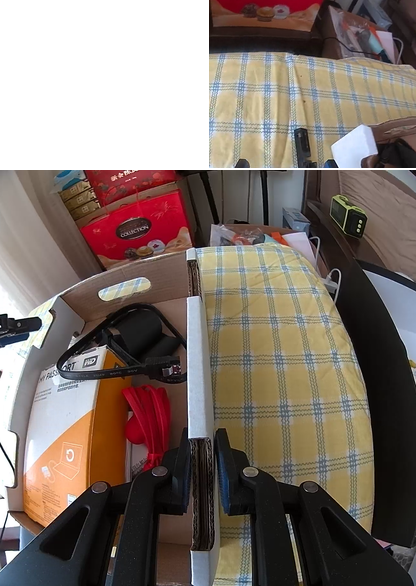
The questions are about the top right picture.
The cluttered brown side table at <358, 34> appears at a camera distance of 647 mm.
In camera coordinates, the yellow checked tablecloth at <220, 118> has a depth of 155 mm.
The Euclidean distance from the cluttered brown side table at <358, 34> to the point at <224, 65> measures 565 mm.
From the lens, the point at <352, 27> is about 642 mm away.
